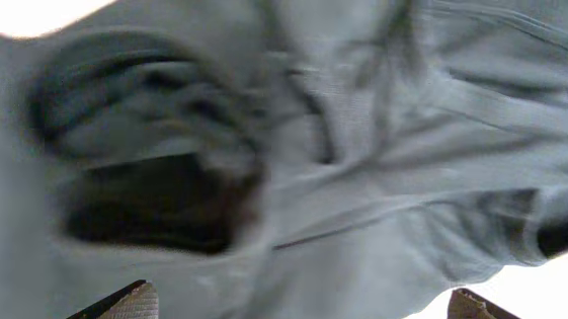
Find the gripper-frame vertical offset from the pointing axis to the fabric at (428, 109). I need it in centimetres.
up: 3.4 centimetres
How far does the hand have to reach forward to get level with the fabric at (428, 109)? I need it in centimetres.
8.9 centimetres
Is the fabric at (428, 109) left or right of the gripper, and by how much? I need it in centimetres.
right: 6.1 centimetres
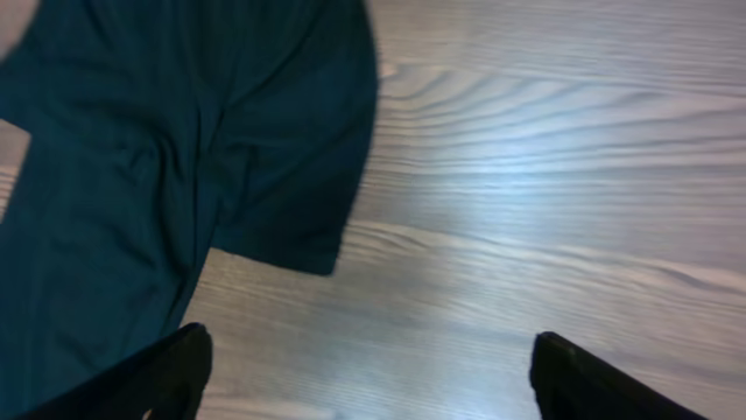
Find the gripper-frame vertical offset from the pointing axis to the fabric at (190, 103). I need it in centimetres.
up: 1.6 centimetres
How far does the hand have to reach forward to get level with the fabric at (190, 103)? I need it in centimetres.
24.4 centimetres
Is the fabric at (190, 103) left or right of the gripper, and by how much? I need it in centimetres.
left: 15.1 centimetres
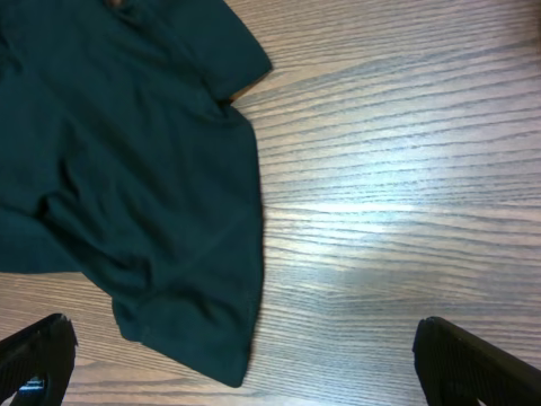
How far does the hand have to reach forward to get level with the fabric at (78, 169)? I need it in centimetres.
29.5 centimetres
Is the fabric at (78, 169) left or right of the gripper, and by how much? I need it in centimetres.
left: 17.9 centimetres
